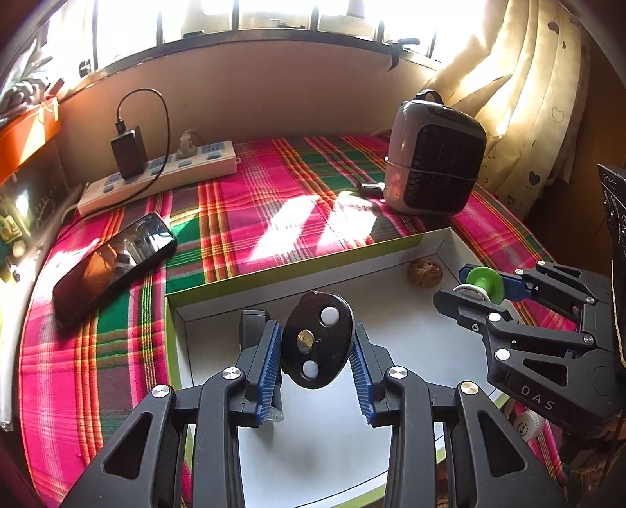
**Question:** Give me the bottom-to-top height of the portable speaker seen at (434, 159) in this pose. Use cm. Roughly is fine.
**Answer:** 13

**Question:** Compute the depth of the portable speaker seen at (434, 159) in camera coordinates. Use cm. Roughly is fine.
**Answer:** 20

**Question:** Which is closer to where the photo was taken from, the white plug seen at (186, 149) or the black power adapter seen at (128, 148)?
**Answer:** black power adapter

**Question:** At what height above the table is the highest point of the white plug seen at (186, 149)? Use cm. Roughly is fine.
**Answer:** 5

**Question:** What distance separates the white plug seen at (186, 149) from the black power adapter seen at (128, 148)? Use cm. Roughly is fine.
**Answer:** 9

